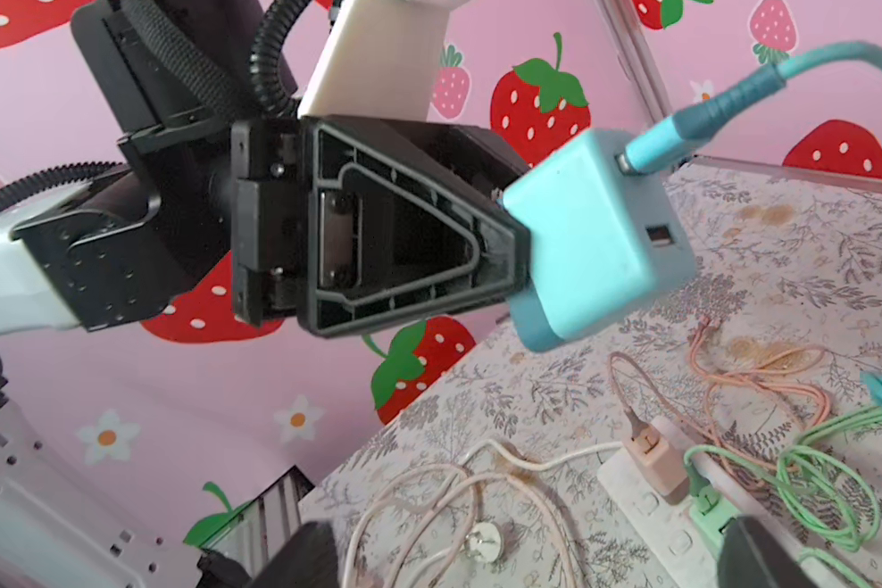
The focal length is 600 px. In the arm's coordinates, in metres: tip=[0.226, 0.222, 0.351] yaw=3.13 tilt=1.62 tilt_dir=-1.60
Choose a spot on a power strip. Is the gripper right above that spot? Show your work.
Power strip: pixel (660, 523)
Spot straight below the gripper: below the image
Error right in the image: about -0.035 m
Error up in the image: about 0.255 m
Image right, in the arm's axes = (cos(yaw), sin(yaw)) = (cos(3.13), sin(3.13)) = (-1.000, 0.012)
Image up, in the arm's axes = (-sin(yaw), cos(yaw)) = (-0.012, -1.000)
Move = error right * image right + error up * image up = -0.035 * (-1.000, 0.012) + 0.255 * (-0.012, -1.000) = (0.032, -0.255) m
Target = tip + move = (0.226, 0.222) + (0.032, -0.255) = (0.258, -0.033) m
Distance to move = sqrt(0.032^2 + (-0.255)^2) = 0.257 m
Lined up (within 0.02 m)? 0.257 >= 0.02, so no
